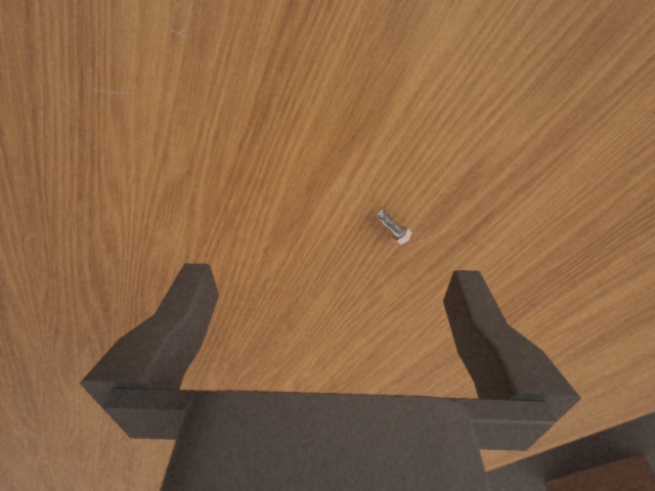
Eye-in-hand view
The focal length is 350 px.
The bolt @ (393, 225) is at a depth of 159 mm.
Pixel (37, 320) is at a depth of 231 mm.
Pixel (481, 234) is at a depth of 168 mm.
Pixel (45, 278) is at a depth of 202 mm.
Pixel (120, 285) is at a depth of 204 mm.
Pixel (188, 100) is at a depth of 129 mm.
